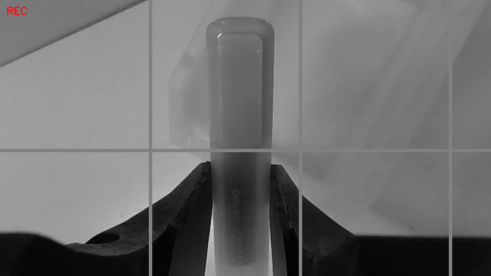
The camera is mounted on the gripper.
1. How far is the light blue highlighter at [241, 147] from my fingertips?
roughly 0.026 m
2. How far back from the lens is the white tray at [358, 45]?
It's 0.261 m away.
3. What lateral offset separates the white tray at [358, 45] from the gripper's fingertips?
Maybe 0.080 m right.
